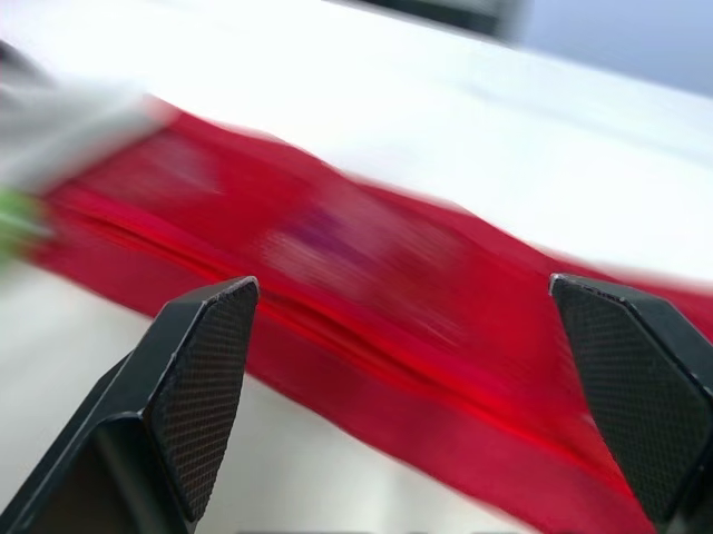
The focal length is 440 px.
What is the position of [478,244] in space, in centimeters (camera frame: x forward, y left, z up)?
(28.2, -7.7, 1.5)

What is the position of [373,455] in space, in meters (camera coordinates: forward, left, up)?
(0.186, -0.006, -0.081)

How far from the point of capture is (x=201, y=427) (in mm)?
68

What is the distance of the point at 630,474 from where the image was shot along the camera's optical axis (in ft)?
0.236

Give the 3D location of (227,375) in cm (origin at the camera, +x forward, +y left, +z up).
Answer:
(8.0, 2.4, -2.0)

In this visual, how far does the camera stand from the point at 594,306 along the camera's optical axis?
3.25 inches

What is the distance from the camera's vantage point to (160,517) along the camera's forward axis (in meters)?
0.061

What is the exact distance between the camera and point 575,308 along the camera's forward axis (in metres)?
0.091

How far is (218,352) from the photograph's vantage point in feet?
0.249

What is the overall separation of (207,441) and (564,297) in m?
0.078

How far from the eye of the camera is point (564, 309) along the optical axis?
0.096 meters

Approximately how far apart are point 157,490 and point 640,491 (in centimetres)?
7.4

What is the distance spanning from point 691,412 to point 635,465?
0.017m

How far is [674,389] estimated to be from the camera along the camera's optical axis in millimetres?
61

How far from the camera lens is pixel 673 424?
62mm
